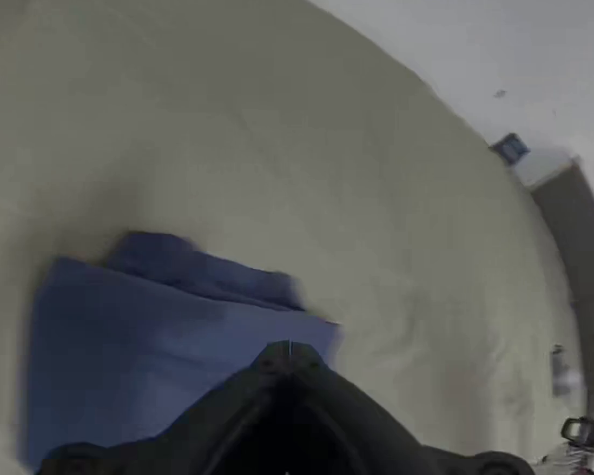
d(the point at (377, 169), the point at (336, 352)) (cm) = 30.8
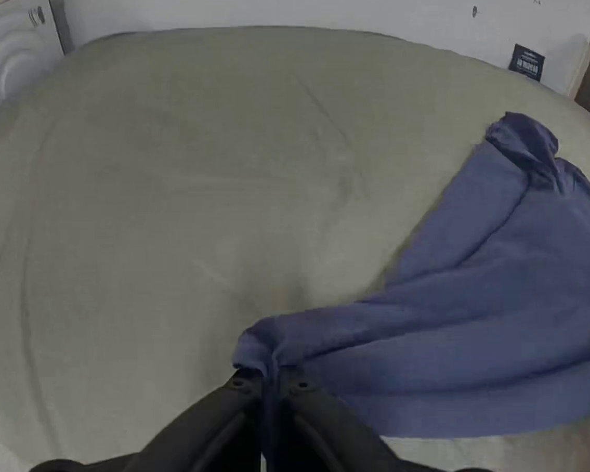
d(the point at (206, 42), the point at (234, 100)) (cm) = 43.0
